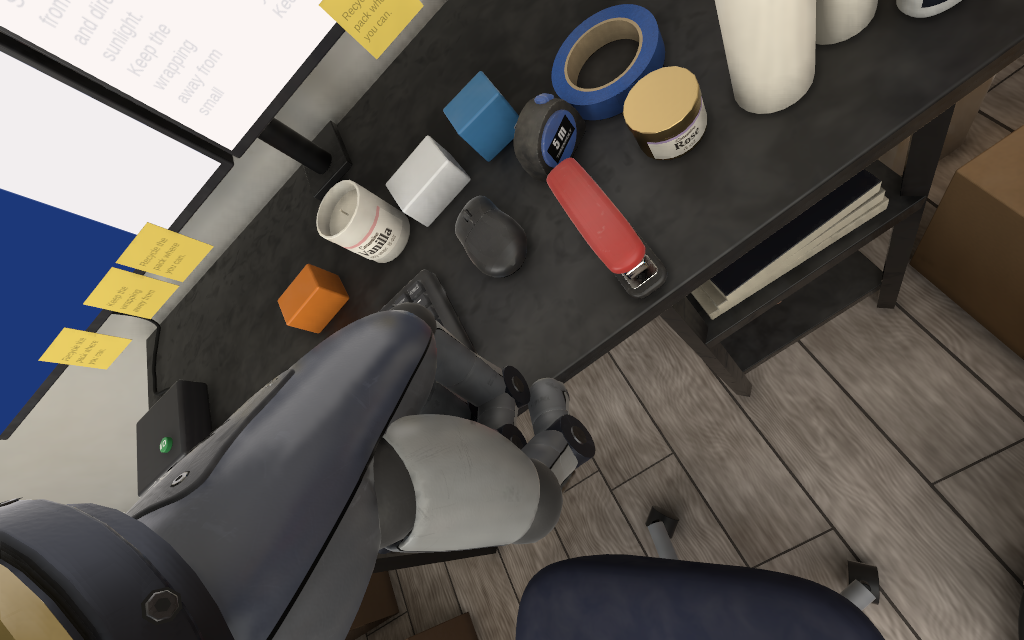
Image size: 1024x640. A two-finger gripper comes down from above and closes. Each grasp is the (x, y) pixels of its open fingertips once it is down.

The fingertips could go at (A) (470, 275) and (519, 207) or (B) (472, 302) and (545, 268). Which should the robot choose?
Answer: A

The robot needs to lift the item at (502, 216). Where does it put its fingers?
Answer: [[471, 269], [518, 210]]

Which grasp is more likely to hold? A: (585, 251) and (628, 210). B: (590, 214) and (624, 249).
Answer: A

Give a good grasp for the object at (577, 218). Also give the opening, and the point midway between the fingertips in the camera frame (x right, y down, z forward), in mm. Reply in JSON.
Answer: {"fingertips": [[574, 240], [625, 198]], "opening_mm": 57, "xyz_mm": [78, -89, 418]}

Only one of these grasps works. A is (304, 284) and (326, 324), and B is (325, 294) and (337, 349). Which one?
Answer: A

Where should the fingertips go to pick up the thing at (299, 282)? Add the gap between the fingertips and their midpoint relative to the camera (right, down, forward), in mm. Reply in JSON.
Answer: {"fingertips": [[303, 331], [330, 269]], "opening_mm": 90, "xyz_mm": [-260, -26, 623]}

